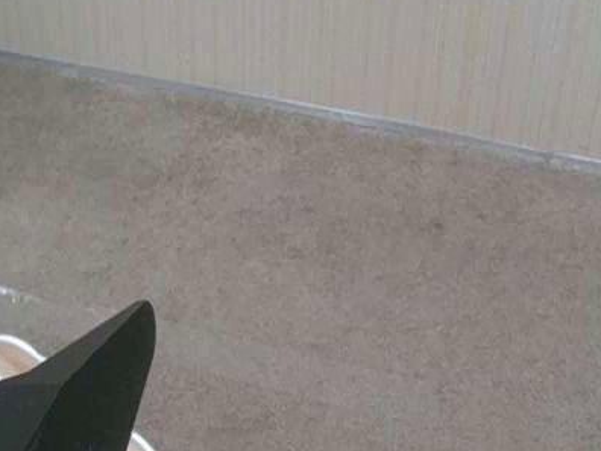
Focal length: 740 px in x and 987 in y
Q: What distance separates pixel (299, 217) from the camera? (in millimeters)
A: 851 millimetres.
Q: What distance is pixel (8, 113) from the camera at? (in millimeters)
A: 1003 millimetres.
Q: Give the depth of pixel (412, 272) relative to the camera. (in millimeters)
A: 778 millimetres.
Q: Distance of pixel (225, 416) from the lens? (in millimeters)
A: 612 millimetres.
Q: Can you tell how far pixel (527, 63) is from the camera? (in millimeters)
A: 967 millimetres.
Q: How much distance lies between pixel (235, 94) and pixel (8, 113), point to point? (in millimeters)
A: 291 millimetres.
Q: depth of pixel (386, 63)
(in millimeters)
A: 1015 millimetres.
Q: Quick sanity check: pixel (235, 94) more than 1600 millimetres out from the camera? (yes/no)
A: No.
